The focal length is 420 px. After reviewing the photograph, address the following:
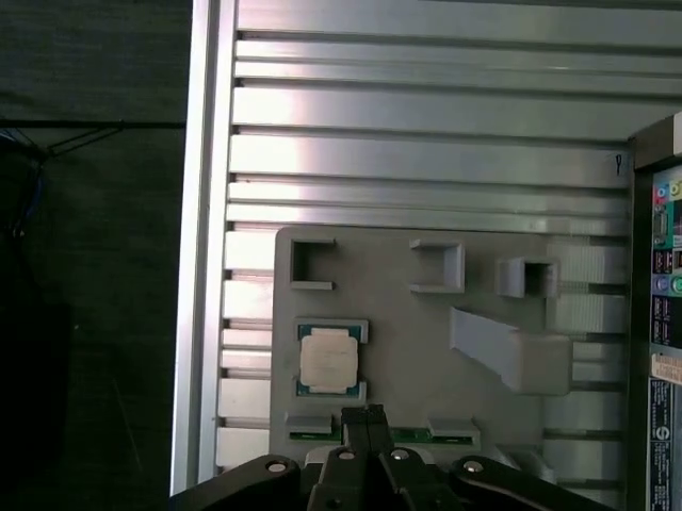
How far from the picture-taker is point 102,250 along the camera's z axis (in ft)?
3.899

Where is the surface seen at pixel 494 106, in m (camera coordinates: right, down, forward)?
(0.129, -0.127, 0.348)

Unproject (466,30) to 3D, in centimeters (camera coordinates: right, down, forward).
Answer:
(10.6, -19.2, 34.9)

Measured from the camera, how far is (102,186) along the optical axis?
119.6 centimetres

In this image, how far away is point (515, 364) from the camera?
7.87 inches

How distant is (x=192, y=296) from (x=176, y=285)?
2.965ft

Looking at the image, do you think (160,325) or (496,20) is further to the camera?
(160,325)

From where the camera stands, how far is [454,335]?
0.332m

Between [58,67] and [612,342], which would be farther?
[58,67]

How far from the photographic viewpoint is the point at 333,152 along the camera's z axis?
1.139ft

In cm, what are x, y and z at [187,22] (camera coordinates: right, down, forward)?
(-43.8, -68.3, 120.6)

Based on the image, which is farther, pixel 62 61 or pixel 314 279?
pixel 62 61

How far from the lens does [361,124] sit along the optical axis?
0.348 m

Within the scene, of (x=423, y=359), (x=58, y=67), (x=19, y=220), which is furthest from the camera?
(x=58, y=67)

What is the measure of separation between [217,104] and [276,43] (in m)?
0.071

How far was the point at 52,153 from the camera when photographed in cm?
110.3

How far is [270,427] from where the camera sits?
1.096ft

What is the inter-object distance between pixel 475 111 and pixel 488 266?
0.423 ft

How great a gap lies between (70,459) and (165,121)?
0.978 m

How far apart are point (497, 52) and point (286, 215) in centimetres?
22.2

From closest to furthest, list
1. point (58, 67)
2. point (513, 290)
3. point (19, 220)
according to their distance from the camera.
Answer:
point (513, 290)
point (19, 220)
point (58, 67)

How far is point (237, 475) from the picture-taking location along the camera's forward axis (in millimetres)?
101

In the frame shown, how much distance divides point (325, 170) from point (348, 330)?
130 mm
